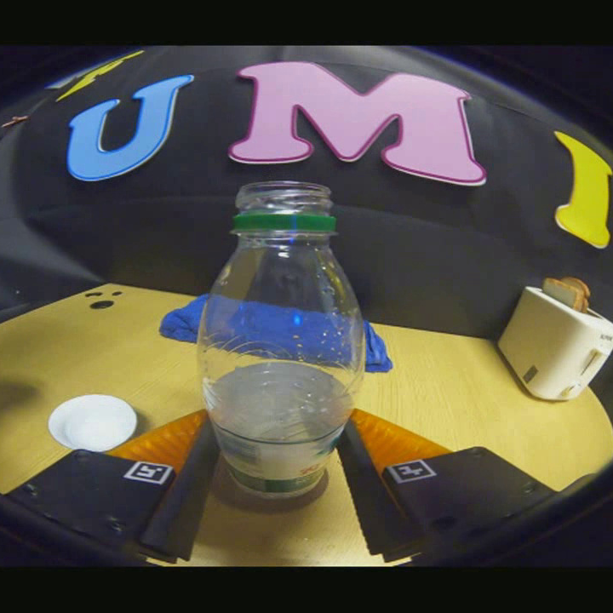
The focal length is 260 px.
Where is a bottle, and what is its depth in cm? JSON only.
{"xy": [281, 343], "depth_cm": 8.5}
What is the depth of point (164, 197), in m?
0.42
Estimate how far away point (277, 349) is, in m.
0.09
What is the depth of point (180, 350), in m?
0.36
